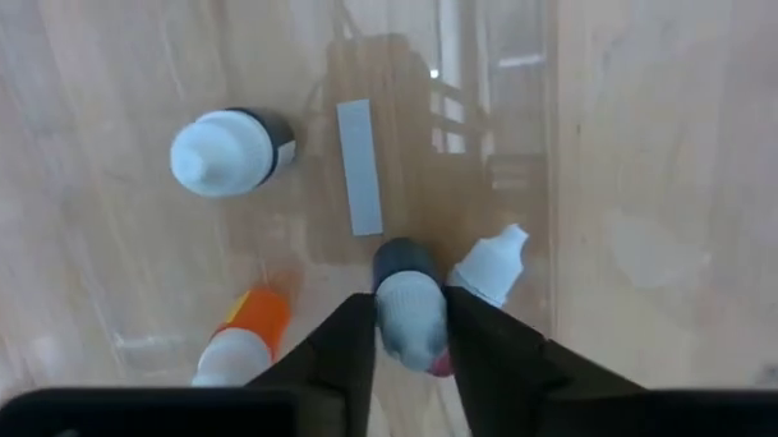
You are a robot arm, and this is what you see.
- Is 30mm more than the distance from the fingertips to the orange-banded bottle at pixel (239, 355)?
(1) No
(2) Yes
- (1) No
